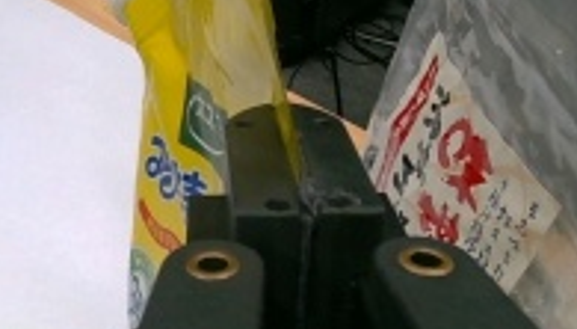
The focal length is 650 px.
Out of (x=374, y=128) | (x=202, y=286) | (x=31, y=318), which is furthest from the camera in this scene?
(x=31, y=318)

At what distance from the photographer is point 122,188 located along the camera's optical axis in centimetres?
45.4

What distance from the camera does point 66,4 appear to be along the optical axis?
0.68 m

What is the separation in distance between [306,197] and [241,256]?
1.5cm

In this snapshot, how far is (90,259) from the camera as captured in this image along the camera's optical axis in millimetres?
400

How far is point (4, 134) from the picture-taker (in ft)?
1.57

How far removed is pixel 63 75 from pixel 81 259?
0.22m

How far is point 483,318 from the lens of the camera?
6.5cm

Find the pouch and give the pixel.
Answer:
[205,54]

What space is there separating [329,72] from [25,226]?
1558mm

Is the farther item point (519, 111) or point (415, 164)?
point (415, 164)

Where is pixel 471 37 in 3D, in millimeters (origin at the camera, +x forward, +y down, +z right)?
(210, -41, 58)

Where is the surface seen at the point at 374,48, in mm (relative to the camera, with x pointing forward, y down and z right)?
(2062, -369, 269)

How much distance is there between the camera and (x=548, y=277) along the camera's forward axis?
17.2 cm

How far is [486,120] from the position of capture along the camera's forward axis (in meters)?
0.20

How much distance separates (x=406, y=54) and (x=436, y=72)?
0.097 ft

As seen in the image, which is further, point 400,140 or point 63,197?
point 63,197

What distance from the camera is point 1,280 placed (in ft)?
1.24
